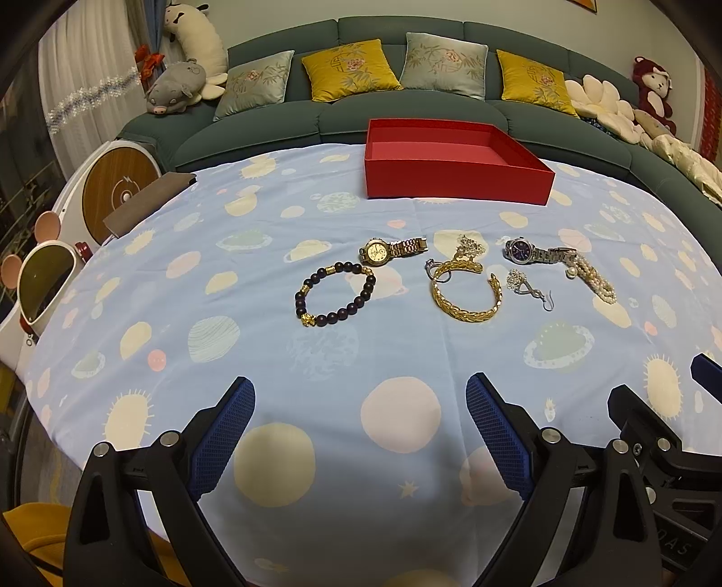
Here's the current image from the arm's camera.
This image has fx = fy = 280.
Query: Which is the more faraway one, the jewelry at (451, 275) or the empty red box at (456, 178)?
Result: the empty red box
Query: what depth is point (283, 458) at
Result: 0.139m
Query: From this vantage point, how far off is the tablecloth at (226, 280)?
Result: 0.243m
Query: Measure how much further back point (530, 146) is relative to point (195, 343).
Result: 0.591m
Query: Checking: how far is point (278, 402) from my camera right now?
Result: 0.163m
